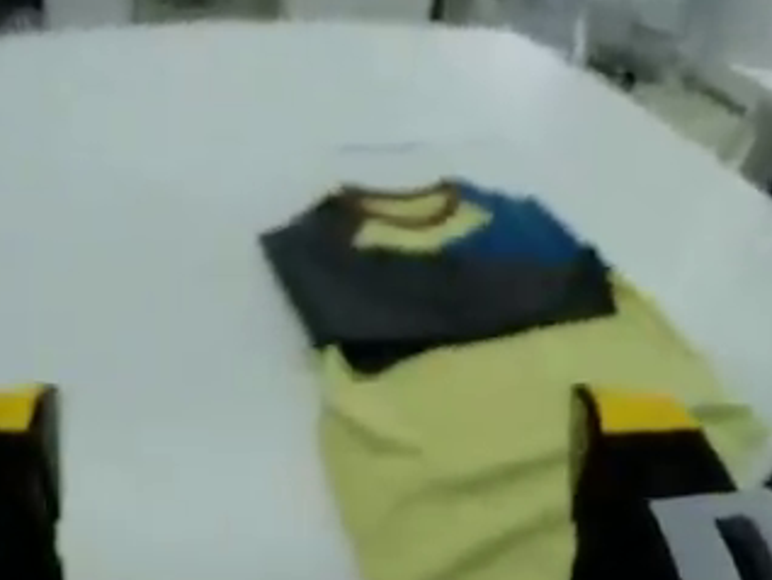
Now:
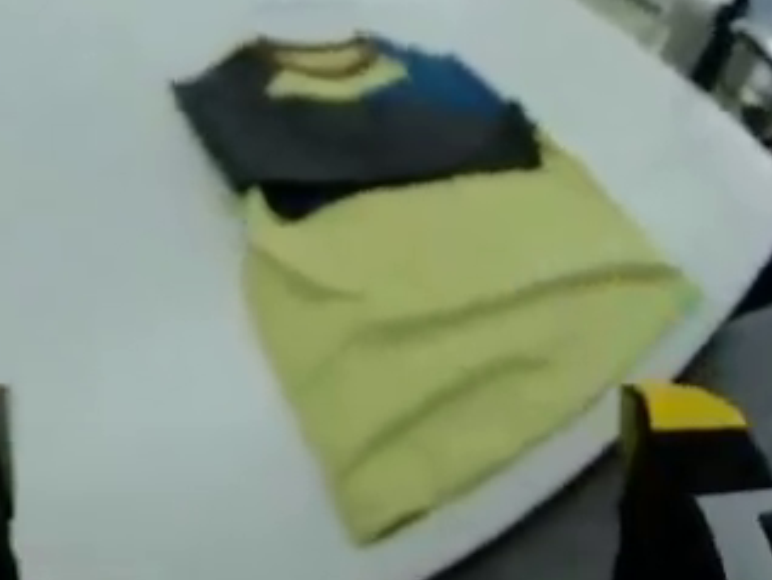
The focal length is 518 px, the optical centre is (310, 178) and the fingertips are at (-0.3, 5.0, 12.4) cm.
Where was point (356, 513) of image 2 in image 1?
out of view
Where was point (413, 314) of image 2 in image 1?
[477, 469]
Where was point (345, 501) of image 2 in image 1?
out of view
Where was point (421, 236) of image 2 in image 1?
[491, 392]
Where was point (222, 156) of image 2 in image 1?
[303, 310]
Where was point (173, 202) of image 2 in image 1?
[253, 353]
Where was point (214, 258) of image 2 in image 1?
[287, 411]
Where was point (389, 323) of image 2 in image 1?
[452, 478]
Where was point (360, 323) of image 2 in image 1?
[425, 477]
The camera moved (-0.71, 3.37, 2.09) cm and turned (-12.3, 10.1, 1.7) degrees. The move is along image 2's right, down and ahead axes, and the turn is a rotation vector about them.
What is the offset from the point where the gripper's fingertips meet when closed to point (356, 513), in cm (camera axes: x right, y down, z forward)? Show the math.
Match in image 1: out of view, so can't triangulate
Depth by eye ≈ 21.5 cm
Right of the camera ≈ 2.2 cm
Down from the camera ≈ 16.5 cm
Offset = (right, down, depth) − fingertips = (2.2, 16.5, 21.5) − (-0.3, 5.0, 12.4) = (2.5, 11.5, 9.1) cm
Between the fingers? no
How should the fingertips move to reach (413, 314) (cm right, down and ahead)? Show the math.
Match in image 1: (477, 469)
Lens distortion: too large to triangulate
Depth by eye ≈ 30.5 cm
Right of the camera ≈ 6.3 cm
Down from the camera ≈ 8.3 cm
Offset = (right, down, depth) − fingertips = (6.3, 8.3, 30.5) − (-0.3, 5.0, 12.4) = (6.6, 3.3, 18.1) cm
Between the fingers? no
